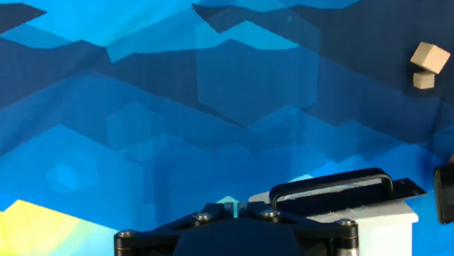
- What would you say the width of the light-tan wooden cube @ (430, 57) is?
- 4.1 cm.
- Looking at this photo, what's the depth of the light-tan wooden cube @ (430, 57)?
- 50.6 cm.
